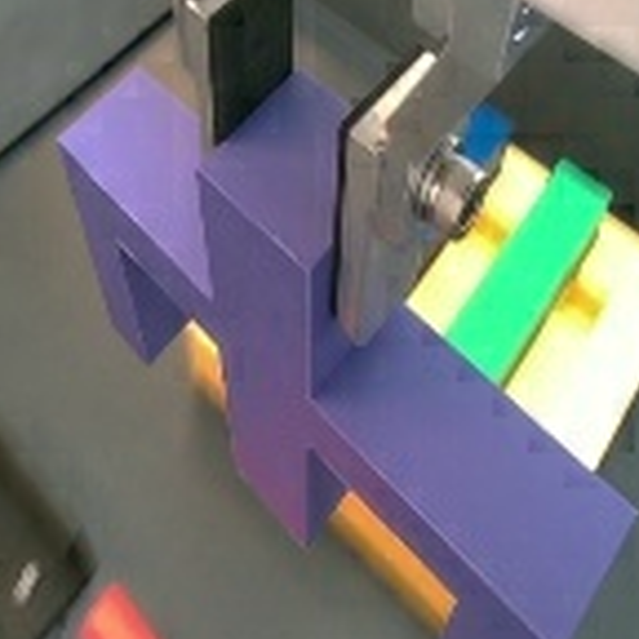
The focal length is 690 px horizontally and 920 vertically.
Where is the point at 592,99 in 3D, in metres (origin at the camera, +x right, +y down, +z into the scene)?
(0.198, -0.119, 0.527)

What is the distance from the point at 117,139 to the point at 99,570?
27.1 cm

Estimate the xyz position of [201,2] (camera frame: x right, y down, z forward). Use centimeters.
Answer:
(-2.2, -4.4, 13.1)

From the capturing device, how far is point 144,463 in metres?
0.439

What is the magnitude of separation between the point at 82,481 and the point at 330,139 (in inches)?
13.38

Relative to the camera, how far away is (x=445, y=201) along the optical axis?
114 mm

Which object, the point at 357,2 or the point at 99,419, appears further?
the point at 357,2

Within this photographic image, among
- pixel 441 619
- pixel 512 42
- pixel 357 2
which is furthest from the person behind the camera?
pixel 357 2

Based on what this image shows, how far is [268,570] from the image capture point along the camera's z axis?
0.412 m

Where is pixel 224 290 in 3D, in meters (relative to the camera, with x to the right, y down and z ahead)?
(-0.022, -0.005, 0.159)

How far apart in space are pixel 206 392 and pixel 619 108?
0.330 m

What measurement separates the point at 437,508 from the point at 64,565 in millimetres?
316

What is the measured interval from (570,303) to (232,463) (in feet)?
0.785

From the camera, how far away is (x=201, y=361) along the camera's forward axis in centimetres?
45.4

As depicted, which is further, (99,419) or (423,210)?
(99,419)

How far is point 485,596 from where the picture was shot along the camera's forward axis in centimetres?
14.3

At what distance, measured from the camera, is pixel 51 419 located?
44.9 centimetres

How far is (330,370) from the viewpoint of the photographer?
160mm

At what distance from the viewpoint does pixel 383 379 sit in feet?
0.530

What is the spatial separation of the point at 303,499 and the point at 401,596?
0.802 feet

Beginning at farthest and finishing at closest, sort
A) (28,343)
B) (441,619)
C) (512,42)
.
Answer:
(28,343), (441,619), (512,42)

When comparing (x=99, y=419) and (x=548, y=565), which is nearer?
(x=548, y=565)

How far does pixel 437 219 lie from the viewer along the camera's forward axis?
0.381ft
